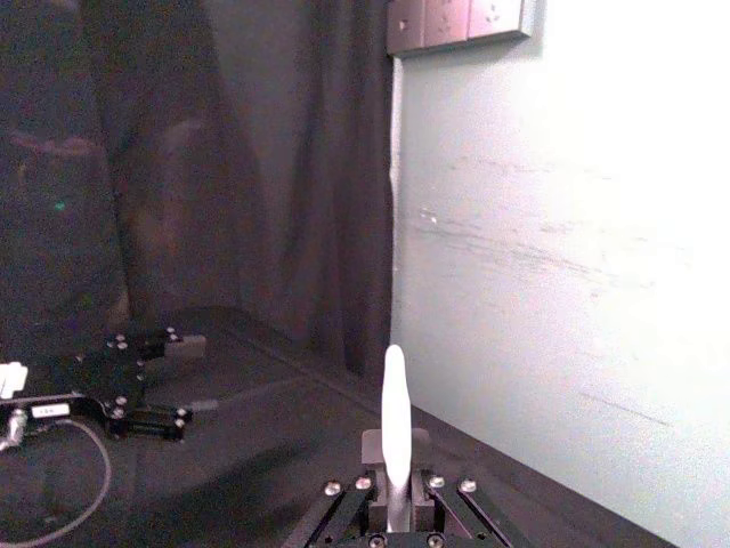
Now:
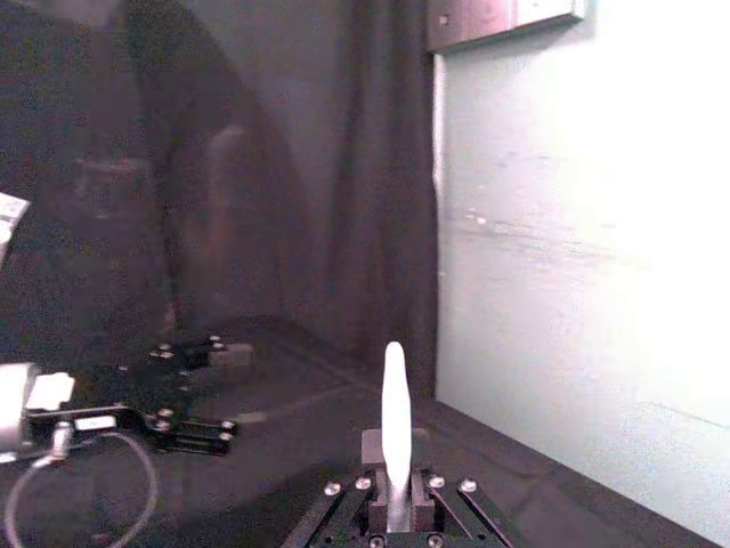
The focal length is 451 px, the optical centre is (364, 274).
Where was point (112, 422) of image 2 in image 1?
[67, 410]
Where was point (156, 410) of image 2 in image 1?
[112, 398]
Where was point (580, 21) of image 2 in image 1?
[527, 38]
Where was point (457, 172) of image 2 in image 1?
[413, 172]
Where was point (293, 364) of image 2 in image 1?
[248, 354]
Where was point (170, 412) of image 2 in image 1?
[125, 400]
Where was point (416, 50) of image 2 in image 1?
[377, 51]
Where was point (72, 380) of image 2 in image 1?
[26, 369]
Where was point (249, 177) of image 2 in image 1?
[207, 168]
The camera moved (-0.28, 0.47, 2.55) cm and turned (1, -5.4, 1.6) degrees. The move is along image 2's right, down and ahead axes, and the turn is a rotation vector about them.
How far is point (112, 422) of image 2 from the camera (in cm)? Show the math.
In image 1: (67, 410)
Lens distortion: small
Corrected for the turn = (67, 410) rotated by (-1, 5.4, -1.6) degrees = (127, 418)
Disparity in x = 127 - 112 = 15 px
Pixels from centre = 127 - 364 = -237 px
Depth = (focal length × move right - pixels from centre × move ahead) / disparity = (451 × (-0.28) - (-237) × 2.55) / 15 = (-126.28 - (-604.35)) / 15 = 478.07 / 15 = 31.9 cm
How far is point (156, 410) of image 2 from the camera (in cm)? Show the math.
In image 1: (112, 398)
Lens distortion: small
Corrected for the turn = (112, 398) rotated by (-1, 5.4, -1.6) degrees = (168, 407)
Disparity in x = 168 - 156 = 12 px
Pixels from centre = 168 - 364 = -196 px
Depth = (focal length × move right - pixels from centre × move ahead) / disparity = (451 × (-0.28) - (-196) × 2.55) / 12 = (-126.28 - (-499.8)) / 12 = 373.52 / 12 = 31.1 cm
